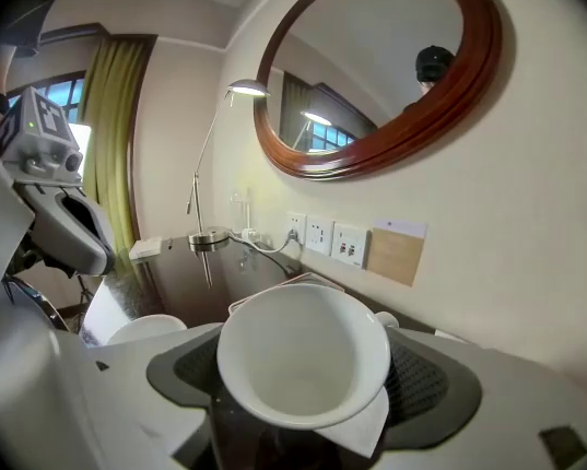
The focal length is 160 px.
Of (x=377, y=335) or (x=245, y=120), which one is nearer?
(x=377, y=335)

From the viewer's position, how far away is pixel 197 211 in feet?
2.236

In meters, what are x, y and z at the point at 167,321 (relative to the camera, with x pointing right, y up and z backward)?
(-0.132, -0.088, -0.136)

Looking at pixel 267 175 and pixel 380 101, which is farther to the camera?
pixel 267 175

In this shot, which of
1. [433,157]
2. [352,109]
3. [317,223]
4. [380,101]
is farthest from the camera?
[317,223]

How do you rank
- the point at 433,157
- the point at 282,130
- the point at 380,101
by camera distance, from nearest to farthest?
the point at 433,157 → the point at 380,101 → the point at 282,130

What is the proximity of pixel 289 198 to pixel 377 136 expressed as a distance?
318 mm

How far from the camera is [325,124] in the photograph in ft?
1.183

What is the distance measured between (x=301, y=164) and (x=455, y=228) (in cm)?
37.6

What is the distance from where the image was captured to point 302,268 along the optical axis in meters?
0.471

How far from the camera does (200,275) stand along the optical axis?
39.8 cm

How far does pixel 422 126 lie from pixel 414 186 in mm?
103

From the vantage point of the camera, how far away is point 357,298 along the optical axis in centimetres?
32.0

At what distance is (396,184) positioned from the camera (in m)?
0.268

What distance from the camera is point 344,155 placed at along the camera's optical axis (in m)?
0.321

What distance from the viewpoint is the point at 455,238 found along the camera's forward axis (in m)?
0.196

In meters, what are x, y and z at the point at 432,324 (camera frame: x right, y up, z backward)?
(0.258, -0.166, -0.222)

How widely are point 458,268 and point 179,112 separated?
67.10 inches

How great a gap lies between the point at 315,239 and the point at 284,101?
0.475 metres

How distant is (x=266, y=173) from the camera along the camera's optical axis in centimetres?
61.2

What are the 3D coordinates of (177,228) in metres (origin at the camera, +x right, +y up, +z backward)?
(-0.904, 0.053, -1.154)

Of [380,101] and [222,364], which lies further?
[380,101]

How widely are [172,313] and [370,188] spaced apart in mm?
462
